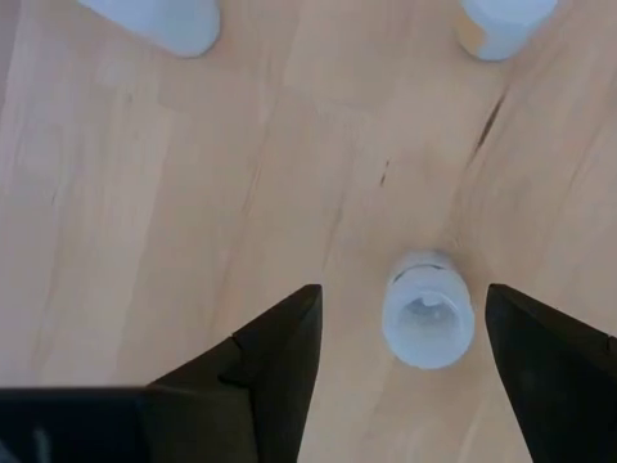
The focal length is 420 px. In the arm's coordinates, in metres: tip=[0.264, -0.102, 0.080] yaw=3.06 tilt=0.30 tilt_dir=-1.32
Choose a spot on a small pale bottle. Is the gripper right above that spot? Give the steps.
Small pale bottle: pixel (428, 310)
Where the gripper would land: (404, 284)
Error right in the picture: about 0.009 m
Error up in the picture: about -0.008 m
Picture right, in the arm's axes = (cos(yaw), sin(yaw)) = (cos(3.06), sin(3.06)) = (-0.997, 0.082)
Picture up, in the arm's axes = (-sin(yaw), cos(yaw)) = (-0.082, -0.997)
Move = error right * picture right + error up * picture up = 0.009 * (-0.997, 0.082) + (-0.008) * (-0.082, -0.997) = (-0.008, 0.009) m
Target = tip + move = (0.264, -0.102) + (-0.008, 0.009) = (0.256, -0.093) m
Distance to move = sqrt((-0.008)^2 + 0.009^2) = 0.012 m
Lined up (within 0.02 m)? 0.012 < 0.02, so yes
